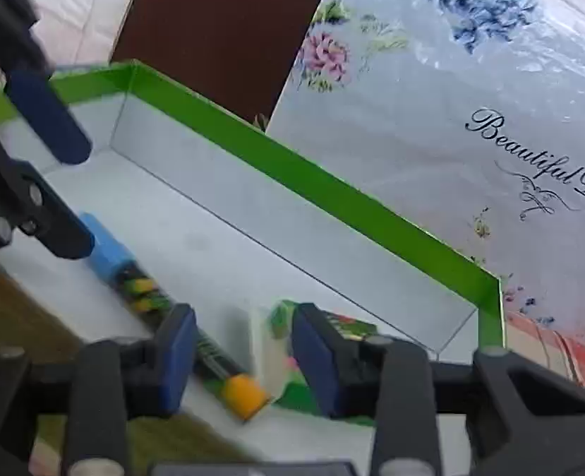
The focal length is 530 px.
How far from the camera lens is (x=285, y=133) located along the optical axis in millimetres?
455

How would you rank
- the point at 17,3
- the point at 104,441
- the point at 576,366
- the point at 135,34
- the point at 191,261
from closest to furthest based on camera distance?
the point at 104,441, the point at 17,3, the point at 191,261, the point at 576,366, the point at 135,34

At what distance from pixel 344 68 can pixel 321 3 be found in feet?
0.189

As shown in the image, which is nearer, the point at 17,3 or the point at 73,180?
the point at 17,3

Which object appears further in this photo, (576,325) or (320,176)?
(576,325)

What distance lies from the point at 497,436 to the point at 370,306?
265 millimetres

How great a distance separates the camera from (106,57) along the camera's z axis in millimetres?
481

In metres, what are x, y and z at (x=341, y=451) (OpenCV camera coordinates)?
(0.025, 0.102, 0.238)

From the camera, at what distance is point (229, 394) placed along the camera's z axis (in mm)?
226

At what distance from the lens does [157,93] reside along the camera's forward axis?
330 mm

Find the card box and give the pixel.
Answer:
(287, 344)

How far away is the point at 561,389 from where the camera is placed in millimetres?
80

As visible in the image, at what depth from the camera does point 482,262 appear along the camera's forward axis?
0.465m

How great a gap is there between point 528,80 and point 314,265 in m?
0.240

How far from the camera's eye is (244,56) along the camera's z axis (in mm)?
436

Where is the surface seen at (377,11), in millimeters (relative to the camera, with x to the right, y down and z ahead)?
(71, -182, 396)

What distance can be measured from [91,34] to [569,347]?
1.823 ft

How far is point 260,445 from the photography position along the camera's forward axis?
222mm
